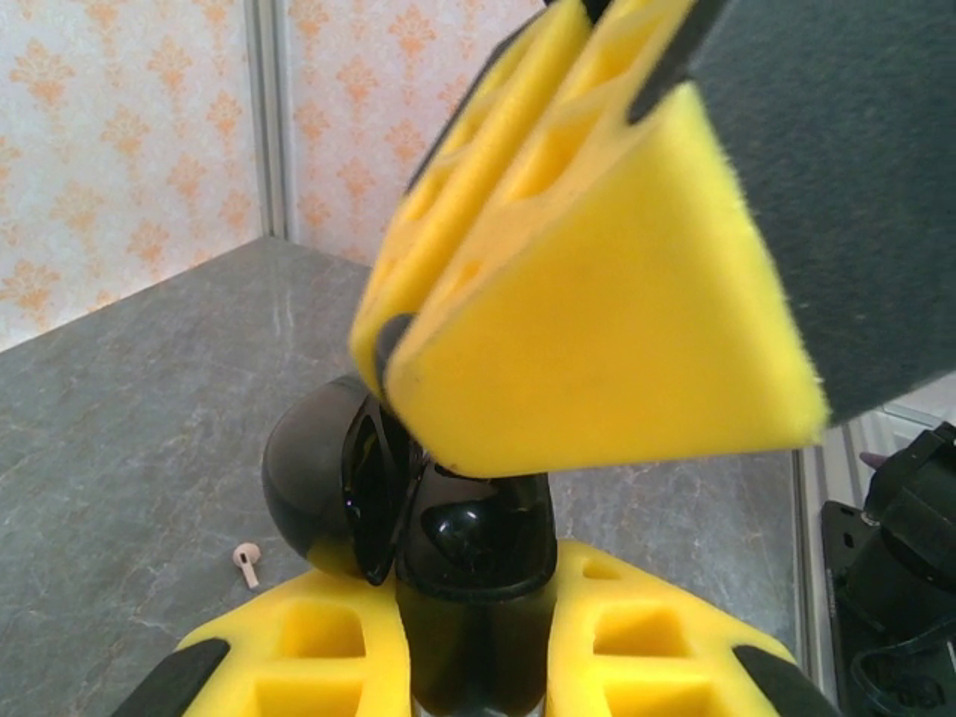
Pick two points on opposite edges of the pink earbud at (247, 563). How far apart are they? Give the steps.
True span ~ 2.7 cm
Endpoints: (247, 542), (247, 584)
Apparent span = 584 - 542 = 42 px
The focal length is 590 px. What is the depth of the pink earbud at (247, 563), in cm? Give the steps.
Distance = focal length * true span / apparent span = 590 * 2.7 / 42 = 37.9 cm
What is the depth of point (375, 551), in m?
0.070
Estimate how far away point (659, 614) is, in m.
0.068
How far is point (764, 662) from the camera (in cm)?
5.8
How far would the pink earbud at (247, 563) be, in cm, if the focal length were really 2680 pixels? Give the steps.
Distance = focal length * true span / apparent span = 2680 * 2.7 / 42 = 172.3 cm
